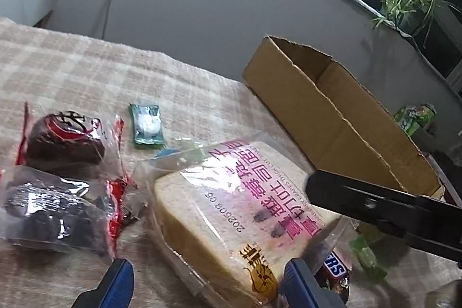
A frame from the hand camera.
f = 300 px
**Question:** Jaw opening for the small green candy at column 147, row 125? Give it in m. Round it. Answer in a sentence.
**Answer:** The width of the small green candy at column 147, row 125 is 0.02 meters.

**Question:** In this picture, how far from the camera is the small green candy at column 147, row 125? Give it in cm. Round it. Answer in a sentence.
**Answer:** From the viewpoint of this photo, the small green candy at column 147, row 125 is 22 centimeters away.

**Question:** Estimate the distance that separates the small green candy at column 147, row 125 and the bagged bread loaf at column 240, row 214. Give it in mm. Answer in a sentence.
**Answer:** The segment joining the small green candy at column 147, row 125 and the bagged bread loaf at column 240, row 214 has a length of 116 millimeters.

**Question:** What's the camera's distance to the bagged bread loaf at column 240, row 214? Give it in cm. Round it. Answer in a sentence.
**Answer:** Looking through the camera, the bagged bread loaf at column 240, row 214 is about 14 centimeters away.

